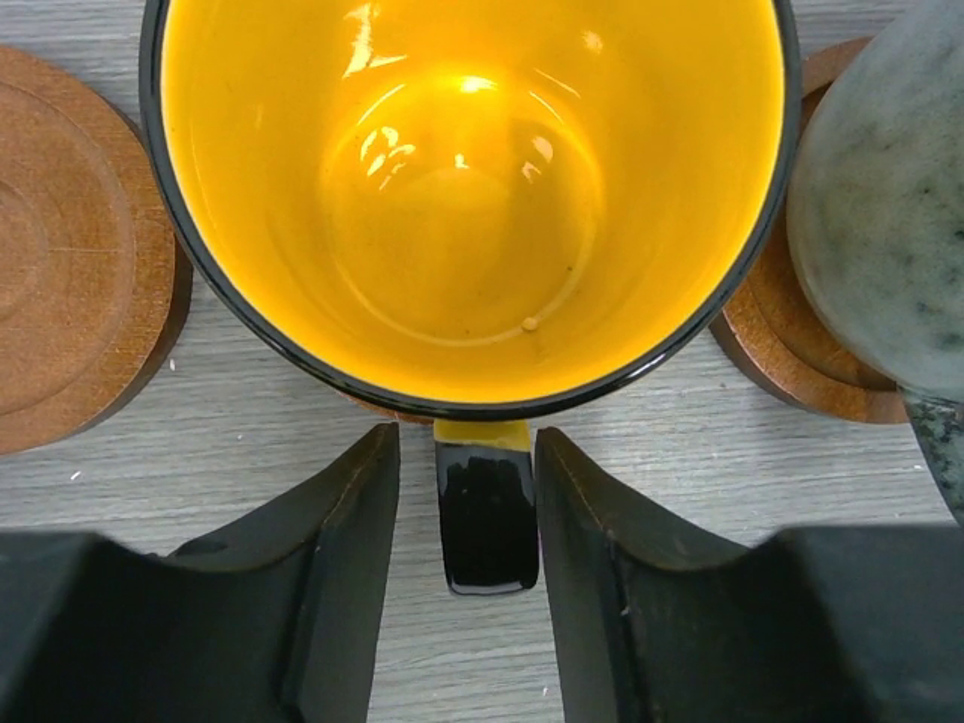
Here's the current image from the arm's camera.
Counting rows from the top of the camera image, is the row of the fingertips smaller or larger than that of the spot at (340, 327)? The row number is larger for the fingertips.
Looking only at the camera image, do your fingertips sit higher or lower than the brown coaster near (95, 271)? The fingertips are lower in the camera image.
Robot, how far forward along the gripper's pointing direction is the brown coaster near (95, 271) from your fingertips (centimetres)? It's 3.8 centimetres.
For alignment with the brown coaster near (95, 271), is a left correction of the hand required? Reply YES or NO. YES
